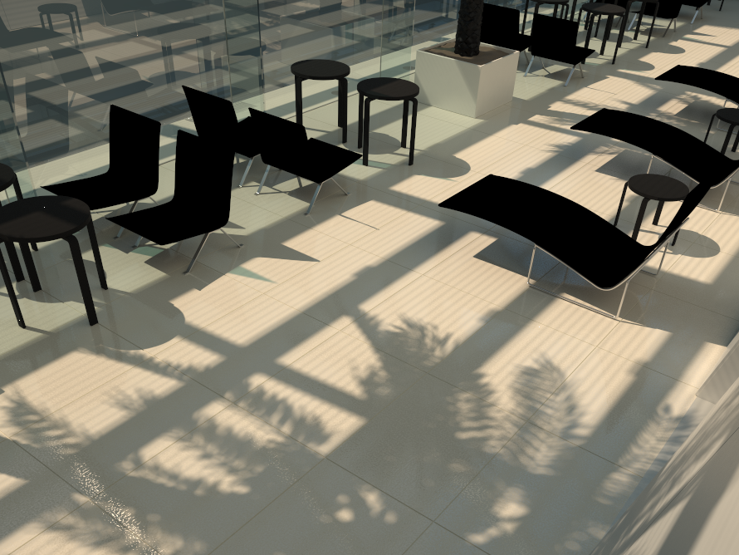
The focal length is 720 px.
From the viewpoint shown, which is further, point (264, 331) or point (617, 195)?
point (617, 195)

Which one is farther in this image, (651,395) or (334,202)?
(334,202)

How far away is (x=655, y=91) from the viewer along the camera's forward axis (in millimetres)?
11275

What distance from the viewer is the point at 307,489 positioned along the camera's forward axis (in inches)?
165

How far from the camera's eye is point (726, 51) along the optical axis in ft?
44.2

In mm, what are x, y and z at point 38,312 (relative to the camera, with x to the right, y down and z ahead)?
(-2567, 280, 5700)

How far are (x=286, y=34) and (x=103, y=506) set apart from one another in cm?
661

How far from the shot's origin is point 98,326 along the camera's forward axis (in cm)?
557

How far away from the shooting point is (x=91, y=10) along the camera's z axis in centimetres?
710

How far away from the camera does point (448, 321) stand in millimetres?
5807

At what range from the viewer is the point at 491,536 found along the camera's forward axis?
3.92m

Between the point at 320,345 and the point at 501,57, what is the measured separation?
236 inches

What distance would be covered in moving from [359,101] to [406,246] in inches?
96.6

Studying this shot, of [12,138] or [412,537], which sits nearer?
[412,537]

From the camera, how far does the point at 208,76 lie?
8.41m

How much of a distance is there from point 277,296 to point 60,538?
8.91 ft

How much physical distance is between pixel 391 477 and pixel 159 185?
4.68 metres

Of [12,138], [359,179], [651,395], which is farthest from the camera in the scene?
[359,179]

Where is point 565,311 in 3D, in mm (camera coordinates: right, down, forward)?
(1617, 278, 5994)

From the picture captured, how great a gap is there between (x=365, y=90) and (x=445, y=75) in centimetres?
219

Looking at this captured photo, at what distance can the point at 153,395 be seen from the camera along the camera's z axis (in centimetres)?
489

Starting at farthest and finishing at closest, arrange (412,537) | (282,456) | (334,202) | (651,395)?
(334,202) > (651,395) > (282,456) > (412,537)

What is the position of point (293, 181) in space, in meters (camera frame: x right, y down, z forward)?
(-0.81, -1.00, 8.00)
